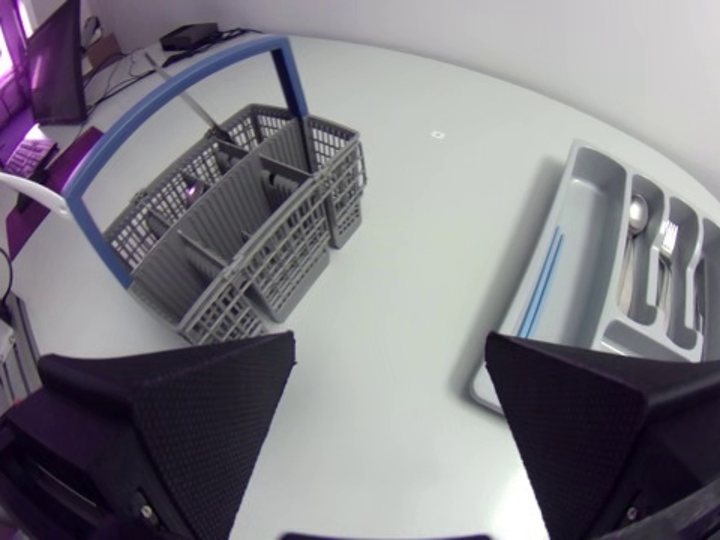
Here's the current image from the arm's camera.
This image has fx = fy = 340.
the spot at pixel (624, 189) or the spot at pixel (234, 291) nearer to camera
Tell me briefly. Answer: the spot at pixel (234, 291)
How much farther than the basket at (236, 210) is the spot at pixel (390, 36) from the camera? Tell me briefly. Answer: by 35.1 cm
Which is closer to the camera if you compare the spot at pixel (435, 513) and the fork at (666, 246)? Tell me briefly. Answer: Should be the spot at pixel (435, 513).
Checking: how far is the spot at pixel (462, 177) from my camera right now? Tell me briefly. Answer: 41.0 cm or so.
